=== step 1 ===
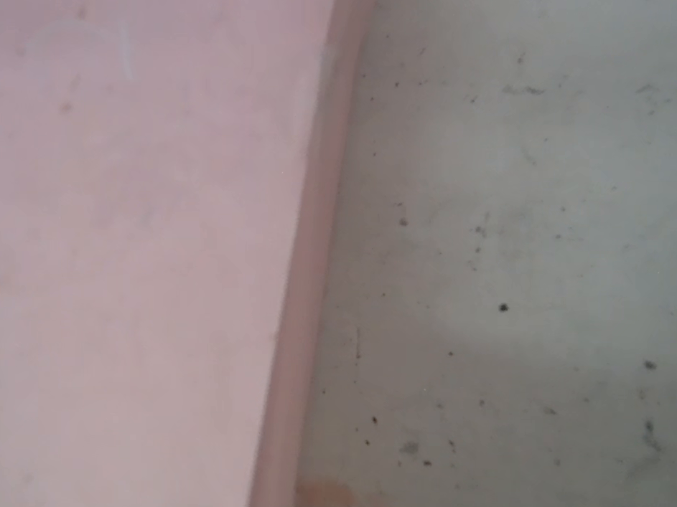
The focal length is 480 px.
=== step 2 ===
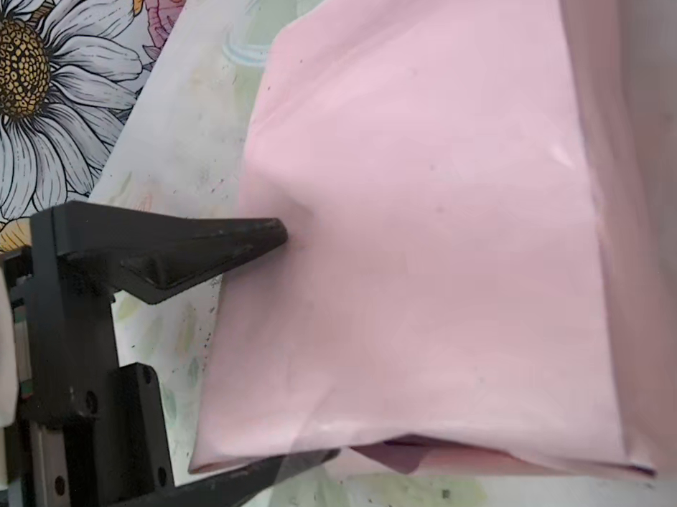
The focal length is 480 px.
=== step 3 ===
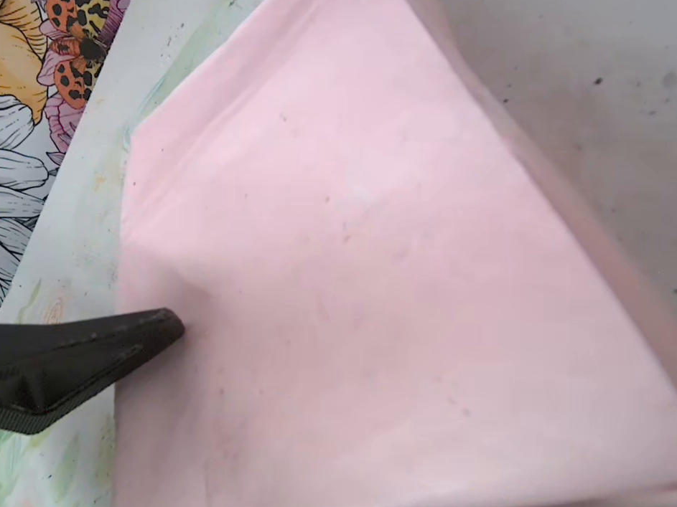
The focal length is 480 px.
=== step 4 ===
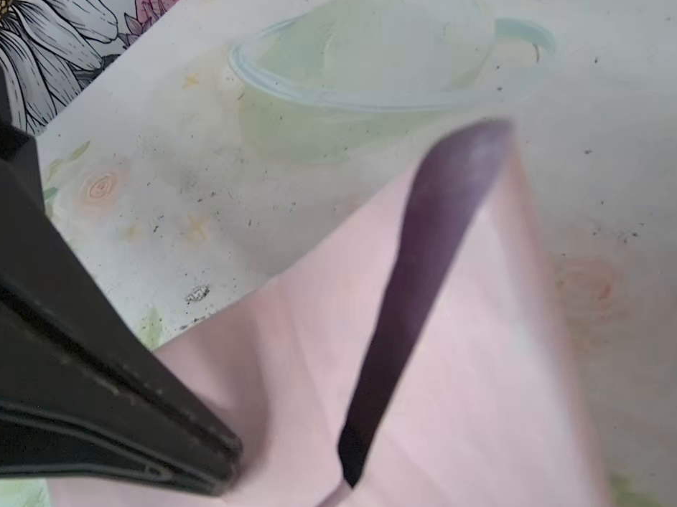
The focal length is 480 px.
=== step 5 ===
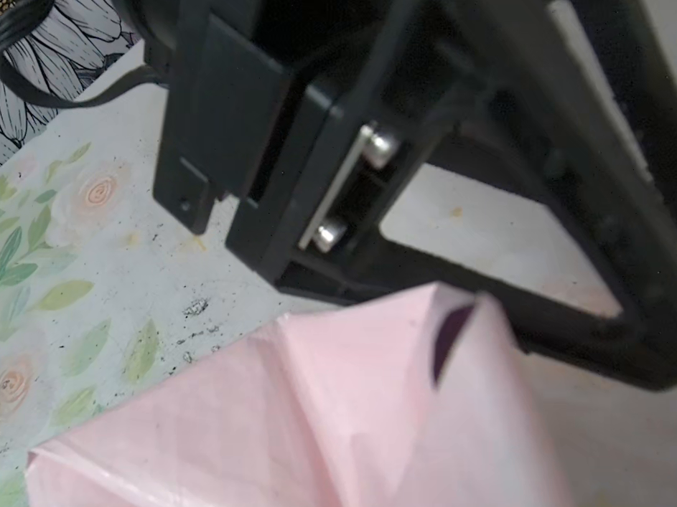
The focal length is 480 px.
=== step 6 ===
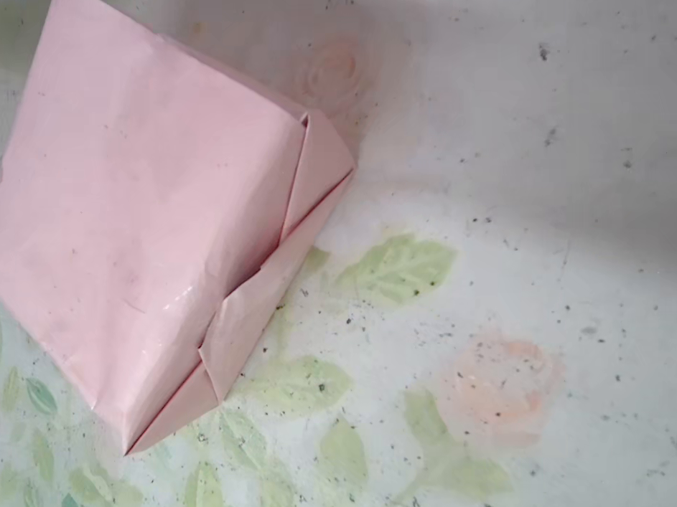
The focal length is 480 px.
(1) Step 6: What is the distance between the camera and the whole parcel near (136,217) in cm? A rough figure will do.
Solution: Approx. 18 cm.
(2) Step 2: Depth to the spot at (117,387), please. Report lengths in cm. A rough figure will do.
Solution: Approx. 18 cm.
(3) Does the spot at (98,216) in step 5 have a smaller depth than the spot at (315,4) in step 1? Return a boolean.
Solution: False
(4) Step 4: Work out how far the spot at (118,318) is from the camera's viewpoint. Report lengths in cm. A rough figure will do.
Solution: Approx. 9 cm.
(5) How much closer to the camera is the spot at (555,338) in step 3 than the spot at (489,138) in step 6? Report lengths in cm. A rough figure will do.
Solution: 14 cm.
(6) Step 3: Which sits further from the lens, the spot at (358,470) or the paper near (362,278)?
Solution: The paper near (362,278).
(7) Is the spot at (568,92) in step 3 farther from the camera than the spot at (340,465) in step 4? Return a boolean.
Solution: True
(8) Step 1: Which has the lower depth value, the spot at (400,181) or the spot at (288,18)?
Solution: The spot at (288,18).
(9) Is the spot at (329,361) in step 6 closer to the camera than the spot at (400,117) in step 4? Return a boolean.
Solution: True
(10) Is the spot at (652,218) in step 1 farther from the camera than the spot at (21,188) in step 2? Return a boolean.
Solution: False
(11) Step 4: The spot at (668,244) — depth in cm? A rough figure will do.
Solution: Approx. 25 cm.
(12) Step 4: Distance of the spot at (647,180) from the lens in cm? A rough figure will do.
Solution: Approx. 27 cm.
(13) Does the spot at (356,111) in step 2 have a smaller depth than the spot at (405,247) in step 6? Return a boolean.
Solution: True
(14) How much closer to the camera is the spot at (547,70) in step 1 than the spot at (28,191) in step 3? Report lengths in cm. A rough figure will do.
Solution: 43 cm.
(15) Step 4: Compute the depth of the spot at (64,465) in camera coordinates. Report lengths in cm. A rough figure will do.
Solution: Approx. 9 cm.
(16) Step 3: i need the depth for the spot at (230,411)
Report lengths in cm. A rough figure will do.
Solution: Approx. 11 cm.
